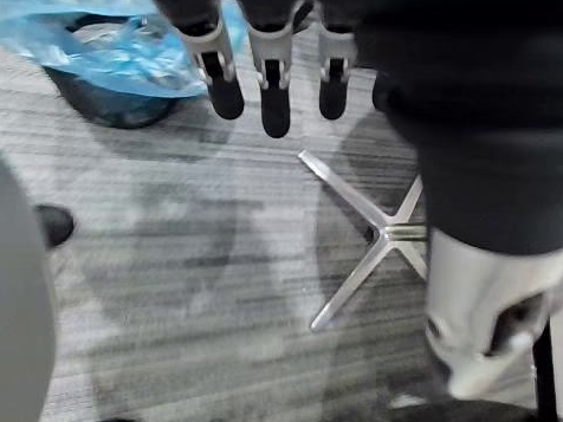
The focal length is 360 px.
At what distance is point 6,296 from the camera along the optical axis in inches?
6.70

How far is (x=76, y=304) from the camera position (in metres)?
0.542

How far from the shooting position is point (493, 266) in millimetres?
60

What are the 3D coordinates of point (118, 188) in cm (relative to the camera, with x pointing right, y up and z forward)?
(-24.5, 3.6, 56.7)

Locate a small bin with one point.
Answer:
[110, 102]

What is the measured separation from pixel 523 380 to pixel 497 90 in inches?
43.13

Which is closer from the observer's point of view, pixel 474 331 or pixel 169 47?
pixel 474 331

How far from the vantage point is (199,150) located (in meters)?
0.613

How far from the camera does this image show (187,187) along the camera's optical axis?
603 millimetres

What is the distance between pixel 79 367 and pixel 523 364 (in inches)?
38.01

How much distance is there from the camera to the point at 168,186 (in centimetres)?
59.3

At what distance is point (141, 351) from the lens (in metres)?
0.570

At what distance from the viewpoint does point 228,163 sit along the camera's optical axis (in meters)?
0.630

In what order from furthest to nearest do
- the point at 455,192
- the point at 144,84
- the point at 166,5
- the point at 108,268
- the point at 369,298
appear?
the point at 369,298
the point at 108,268
the point at 144,84
the point at 166,5
the point at 455,192

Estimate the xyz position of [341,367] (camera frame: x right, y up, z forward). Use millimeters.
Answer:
(115, -293, 684)

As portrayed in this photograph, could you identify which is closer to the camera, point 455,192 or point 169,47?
point 455,192

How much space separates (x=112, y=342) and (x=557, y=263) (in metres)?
0.606

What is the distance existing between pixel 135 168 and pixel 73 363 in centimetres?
28.9
